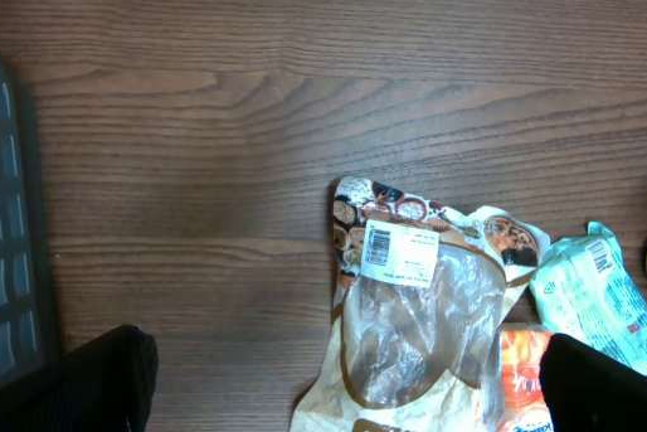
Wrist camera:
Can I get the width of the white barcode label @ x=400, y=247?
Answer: 48 mm
